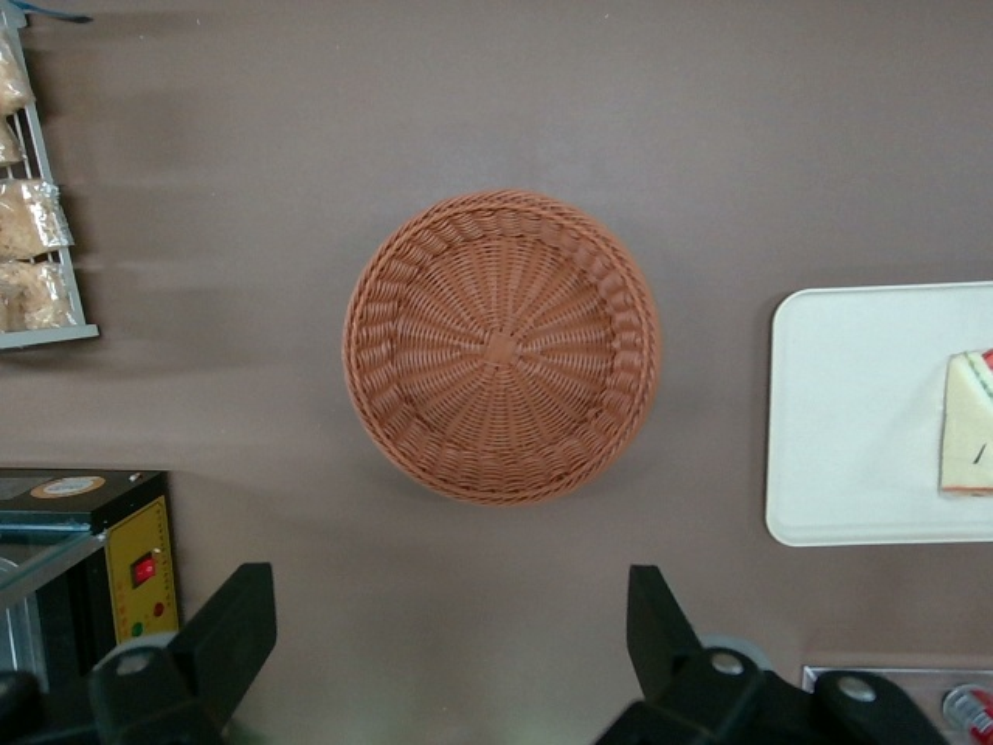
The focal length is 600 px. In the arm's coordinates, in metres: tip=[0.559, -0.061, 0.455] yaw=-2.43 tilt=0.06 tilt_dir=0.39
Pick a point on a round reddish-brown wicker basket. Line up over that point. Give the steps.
Round reddish-brown wicker basket: at (505, 342)
Spot straight below the gripper: (510, 367)
Error right in the image ~ -0.005 m
Error up in the image ~ 0.026 m
Image right, in the arm's axes = (cos(yaw), sin(yaw)) = (cos(-2.43), sin(-2.43)) = (-0.757, -0.653)
Image up, in the arm's axes = (-sin(yaw), cos(yaw)) = (0.653, -0.757)
Move = error right * image right + error up * image up = -0.005 * (-0.757, -0.653) + 0.026 * (0.653, -0.757) = (0.021, -0.016) m
Goal = tip + move = (0.559, -0.061) + (0.021, -0.016) = (0.580, -0.077) m
Distance to move = sqrt(0.021**2 + (-0.016)**2) = 0.026 m
Lined up before moving (within 0.02 m)? 0.026 >= 0.02, so no
